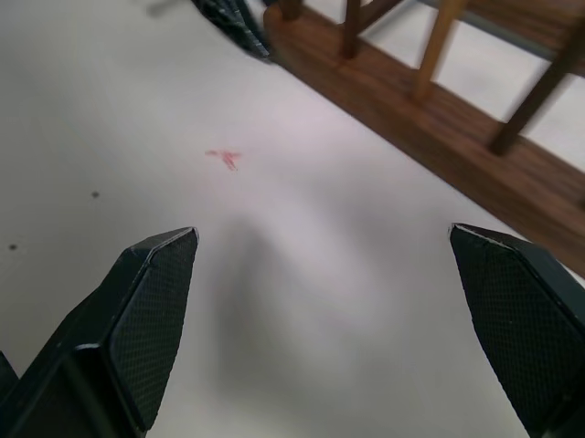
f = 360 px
Compute the depth of the surface at (275, 337) in camera coordinates. 13 centimetres.
Compute the depth of the surface at (228, 232) in camera coordinates. 15 centimetres.
Compute the depth of the surface at (111, 414) in camera coordinates. 6 centimetres.
Compute the depth of the surface at (296, 318) in camera coordinates. 13 centimetres.
Compute the depth of the surface at (375, 318) in camera coordinates. 13 centimetres.
Compute the depth of the surface at (290, 376) in camera coordinates. 12 centimetres.
